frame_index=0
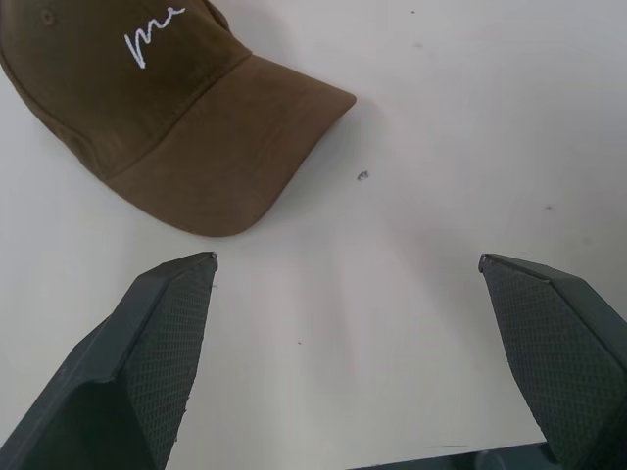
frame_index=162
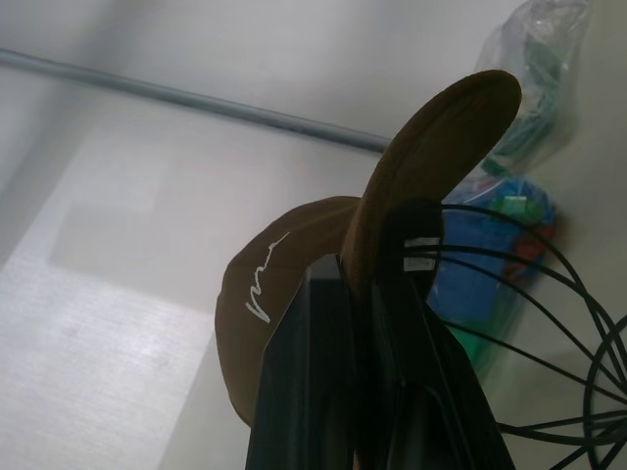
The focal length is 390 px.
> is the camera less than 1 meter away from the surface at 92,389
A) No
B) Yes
B
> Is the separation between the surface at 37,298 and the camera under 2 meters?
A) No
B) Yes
B
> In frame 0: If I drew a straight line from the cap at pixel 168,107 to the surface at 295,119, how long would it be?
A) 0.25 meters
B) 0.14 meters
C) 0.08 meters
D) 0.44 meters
C
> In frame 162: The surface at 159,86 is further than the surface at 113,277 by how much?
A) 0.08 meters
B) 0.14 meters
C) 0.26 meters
B
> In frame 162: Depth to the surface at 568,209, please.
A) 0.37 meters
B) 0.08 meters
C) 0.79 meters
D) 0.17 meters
A
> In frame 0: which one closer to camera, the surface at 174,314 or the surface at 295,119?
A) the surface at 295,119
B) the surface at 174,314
B
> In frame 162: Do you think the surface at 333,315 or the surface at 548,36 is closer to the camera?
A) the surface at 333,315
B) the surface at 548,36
A
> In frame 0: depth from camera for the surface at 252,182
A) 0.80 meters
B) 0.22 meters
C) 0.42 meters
B
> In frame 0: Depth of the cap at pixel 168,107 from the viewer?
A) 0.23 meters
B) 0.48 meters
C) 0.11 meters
A
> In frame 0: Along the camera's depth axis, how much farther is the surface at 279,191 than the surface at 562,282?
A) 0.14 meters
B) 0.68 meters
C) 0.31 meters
A
